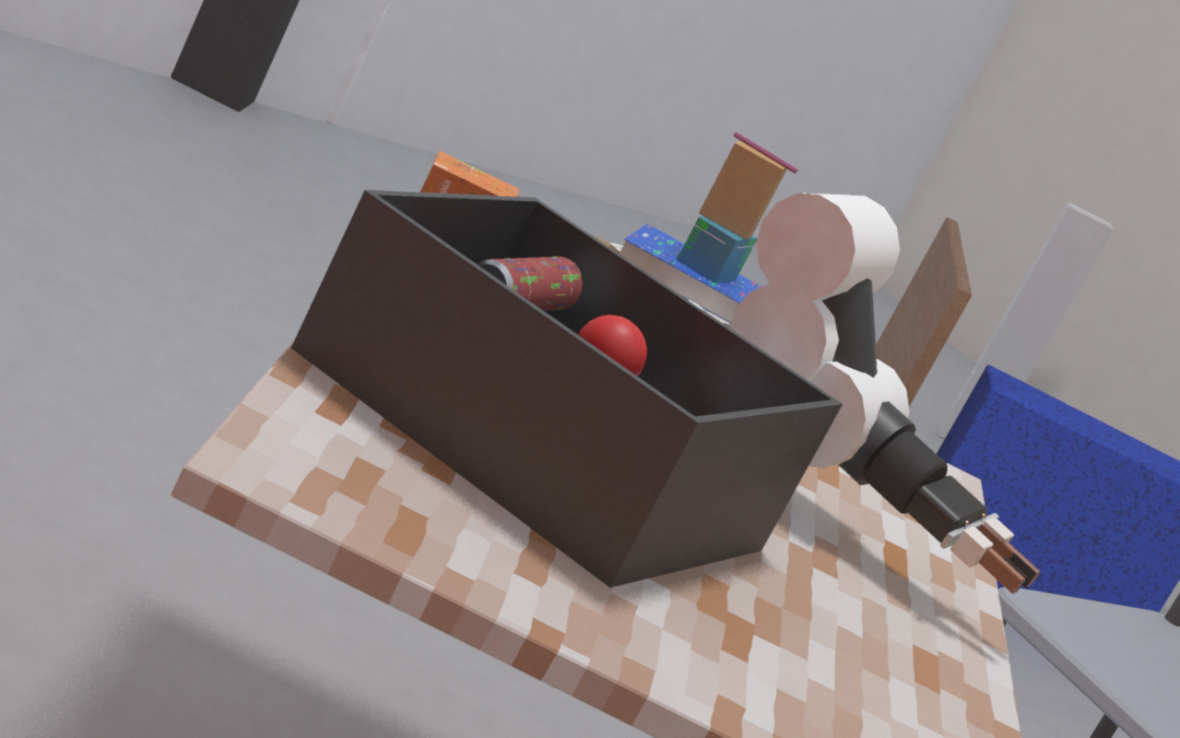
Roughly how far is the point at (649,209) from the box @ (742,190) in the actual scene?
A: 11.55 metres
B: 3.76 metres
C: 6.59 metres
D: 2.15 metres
B: 3.76 metres
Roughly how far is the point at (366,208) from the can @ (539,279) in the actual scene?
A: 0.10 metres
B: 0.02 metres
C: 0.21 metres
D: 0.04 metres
C: 0.21 metres
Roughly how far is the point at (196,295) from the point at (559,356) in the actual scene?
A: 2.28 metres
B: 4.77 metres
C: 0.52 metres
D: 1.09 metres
A: 2.28 metres
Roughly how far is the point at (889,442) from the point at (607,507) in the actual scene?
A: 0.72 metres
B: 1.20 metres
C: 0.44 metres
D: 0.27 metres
C: 0.44 metres
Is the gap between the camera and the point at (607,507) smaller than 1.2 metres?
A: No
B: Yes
A: No
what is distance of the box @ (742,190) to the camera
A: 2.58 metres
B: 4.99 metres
A: 2.58 metres
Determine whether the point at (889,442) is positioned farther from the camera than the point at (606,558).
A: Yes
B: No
A: Yes
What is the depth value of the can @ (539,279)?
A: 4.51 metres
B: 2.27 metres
B: 2.27 metres
